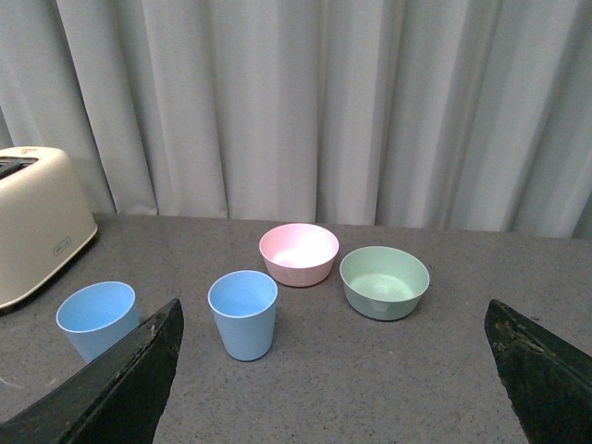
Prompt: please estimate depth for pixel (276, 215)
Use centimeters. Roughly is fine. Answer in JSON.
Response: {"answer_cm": 71}

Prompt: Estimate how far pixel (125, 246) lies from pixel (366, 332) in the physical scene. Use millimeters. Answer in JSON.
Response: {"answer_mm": 438}

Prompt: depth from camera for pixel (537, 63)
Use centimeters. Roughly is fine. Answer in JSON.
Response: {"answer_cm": 54}

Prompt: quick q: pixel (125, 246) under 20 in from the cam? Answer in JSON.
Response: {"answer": false}

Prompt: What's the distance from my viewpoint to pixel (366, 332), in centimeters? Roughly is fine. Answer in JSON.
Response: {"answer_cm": 46}

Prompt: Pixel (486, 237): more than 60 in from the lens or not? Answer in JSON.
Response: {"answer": false}

